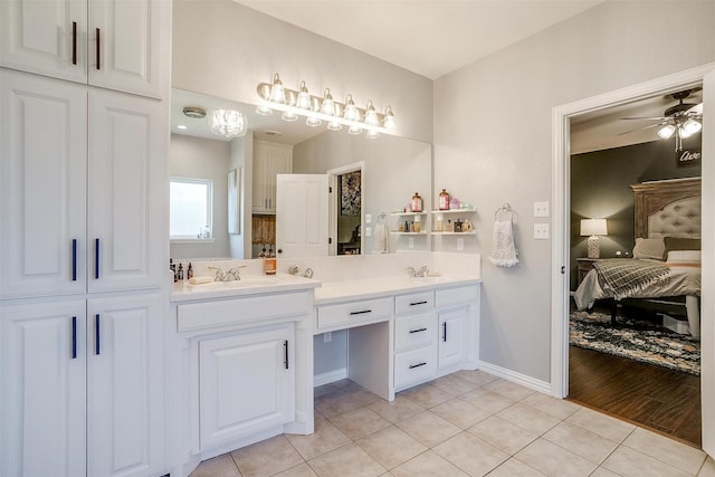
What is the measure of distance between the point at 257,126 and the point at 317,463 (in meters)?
2.08

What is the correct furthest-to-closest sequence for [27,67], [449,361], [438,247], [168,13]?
[438,247], [449,361], [168,13], [27,67]

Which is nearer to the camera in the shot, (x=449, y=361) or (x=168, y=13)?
(x=168, y=13)

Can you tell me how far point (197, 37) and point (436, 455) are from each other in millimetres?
2786

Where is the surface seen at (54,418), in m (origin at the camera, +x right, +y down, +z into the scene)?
(-1.20, 0.71, 1.39)

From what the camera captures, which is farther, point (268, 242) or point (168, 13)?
point (268, 242)

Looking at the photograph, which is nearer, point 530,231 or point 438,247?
point 530,231

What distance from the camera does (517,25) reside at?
2566 millimetres

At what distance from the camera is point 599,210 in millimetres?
6043

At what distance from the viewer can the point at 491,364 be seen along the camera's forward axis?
9.86ft

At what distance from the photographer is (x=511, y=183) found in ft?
9.33

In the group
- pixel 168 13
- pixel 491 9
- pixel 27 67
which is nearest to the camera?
pixel 27 67

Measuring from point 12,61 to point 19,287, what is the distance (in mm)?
845

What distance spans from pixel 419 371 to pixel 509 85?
7.82 ft

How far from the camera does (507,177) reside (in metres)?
2.86

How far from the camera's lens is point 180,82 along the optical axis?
2.11m

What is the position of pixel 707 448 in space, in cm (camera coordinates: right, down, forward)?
(185, 111, 186)

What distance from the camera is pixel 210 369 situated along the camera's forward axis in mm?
1774

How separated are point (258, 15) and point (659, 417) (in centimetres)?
375

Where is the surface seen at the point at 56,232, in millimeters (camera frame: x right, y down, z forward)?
(-1198, -22, 1397)

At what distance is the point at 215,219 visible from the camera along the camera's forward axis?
2.28m

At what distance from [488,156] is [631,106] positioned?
2059mm

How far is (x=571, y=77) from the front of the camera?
2.49m
